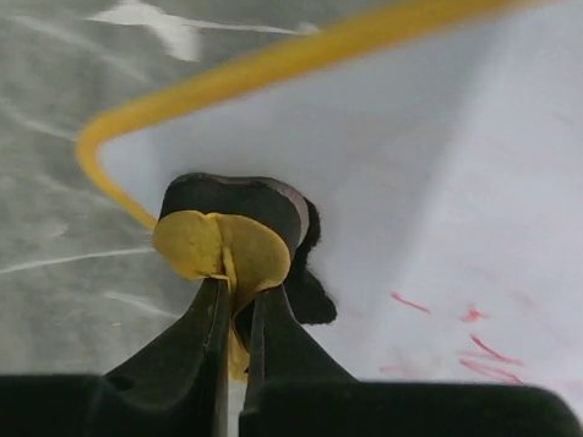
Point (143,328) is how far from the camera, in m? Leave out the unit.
0.21
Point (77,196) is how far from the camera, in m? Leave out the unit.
0.17
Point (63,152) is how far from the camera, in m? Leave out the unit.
0.17
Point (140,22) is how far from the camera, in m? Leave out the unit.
0.16
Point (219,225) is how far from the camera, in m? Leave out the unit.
0.12
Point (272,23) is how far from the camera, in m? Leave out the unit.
0.17
